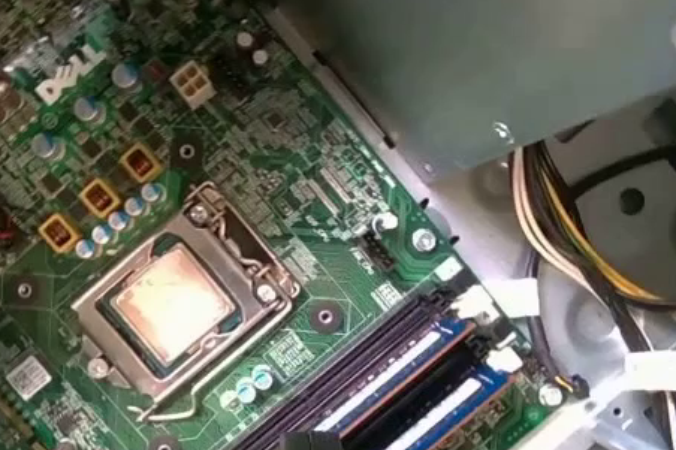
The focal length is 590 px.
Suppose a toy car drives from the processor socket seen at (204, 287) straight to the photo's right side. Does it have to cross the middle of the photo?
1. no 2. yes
2

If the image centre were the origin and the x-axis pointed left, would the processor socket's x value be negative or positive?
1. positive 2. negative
1

